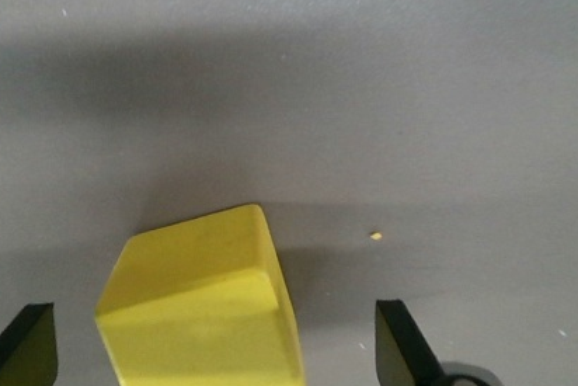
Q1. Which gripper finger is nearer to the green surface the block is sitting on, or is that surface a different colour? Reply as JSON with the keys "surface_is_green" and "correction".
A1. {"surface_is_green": false, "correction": "The surface is grey, not green."}

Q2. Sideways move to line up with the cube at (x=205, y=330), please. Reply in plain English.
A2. From here, 0.2 centimeters left.

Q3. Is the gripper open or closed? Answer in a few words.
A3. It is open.

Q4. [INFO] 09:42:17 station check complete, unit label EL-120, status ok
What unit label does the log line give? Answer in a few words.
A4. EL-120

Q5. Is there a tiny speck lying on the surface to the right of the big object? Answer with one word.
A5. Yes

